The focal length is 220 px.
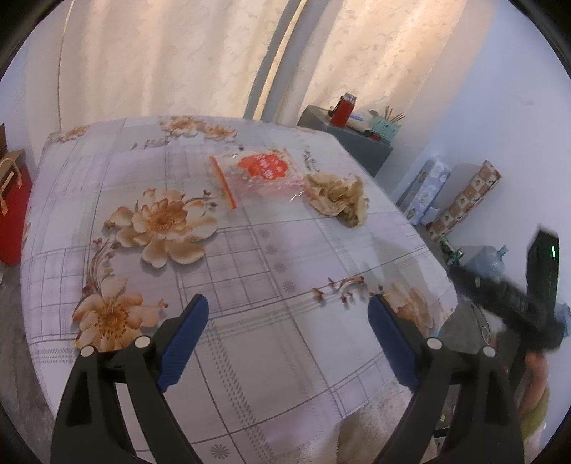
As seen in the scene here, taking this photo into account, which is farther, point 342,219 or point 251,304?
point 342,219

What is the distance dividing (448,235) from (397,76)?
4.106 feet

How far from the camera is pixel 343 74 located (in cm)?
96.2

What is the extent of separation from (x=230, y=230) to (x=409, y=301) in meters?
0.259

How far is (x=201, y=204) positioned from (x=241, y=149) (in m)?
0.168

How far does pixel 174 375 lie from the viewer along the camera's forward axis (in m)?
0.062

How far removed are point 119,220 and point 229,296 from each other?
15.9 cm

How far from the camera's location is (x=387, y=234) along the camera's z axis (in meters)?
0.356

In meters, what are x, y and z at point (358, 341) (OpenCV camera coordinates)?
(0.078, 0.108, 0.207)

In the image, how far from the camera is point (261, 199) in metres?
0.300

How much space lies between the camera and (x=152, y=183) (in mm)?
251

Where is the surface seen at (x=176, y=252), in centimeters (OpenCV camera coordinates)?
(-11.1, 1.3, 20.4)

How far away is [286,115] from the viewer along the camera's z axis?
3.200ft

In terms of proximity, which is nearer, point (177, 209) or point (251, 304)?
point (251, 304)

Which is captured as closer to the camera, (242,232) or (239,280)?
(239,280)

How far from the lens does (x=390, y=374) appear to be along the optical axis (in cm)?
19.0

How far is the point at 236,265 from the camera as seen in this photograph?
22.2 centimetres

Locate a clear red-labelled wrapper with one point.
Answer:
[259,173]
